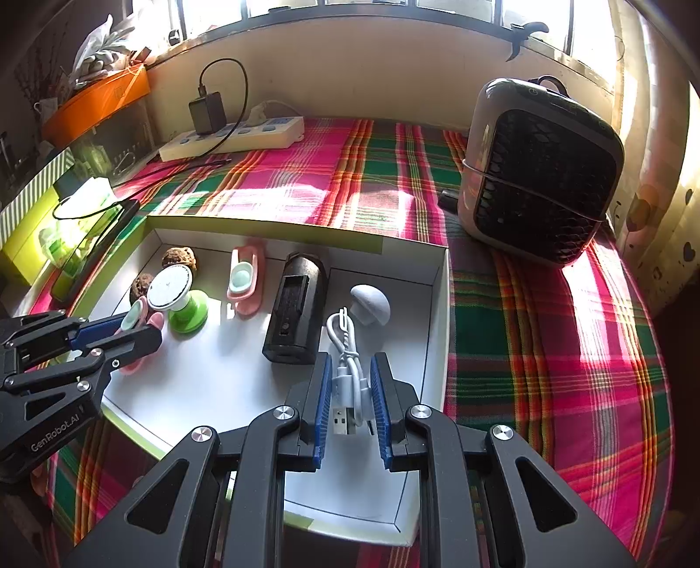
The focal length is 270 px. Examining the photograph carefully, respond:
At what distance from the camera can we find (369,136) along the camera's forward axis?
1.101 feet

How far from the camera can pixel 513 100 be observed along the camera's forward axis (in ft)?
0.348

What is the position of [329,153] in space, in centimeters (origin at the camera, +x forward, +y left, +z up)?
(30.2, 2.3, 17.4)

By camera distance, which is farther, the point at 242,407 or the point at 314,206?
the point at 314,206

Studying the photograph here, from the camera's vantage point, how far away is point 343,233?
6.10 inches

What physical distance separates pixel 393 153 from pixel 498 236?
191mm

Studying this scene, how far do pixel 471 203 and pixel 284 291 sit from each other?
14.3cm

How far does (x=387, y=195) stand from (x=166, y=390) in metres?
0.234

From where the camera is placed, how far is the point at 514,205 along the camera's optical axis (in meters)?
0.153

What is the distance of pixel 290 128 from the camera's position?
0.309 metres

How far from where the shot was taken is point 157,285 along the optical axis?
0.447 ft

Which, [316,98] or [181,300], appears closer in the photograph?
[181,300]

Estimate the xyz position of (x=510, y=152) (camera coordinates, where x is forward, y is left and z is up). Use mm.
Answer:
(129, -102, 88)

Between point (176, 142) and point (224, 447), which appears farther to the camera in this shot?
point (176, 142)

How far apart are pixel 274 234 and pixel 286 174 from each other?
0.127 m

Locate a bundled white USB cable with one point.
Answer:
(346, 372)

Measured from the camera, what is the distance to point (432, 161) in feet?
0.953

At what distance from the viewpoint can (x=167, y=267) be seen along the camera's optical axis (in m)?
0.157
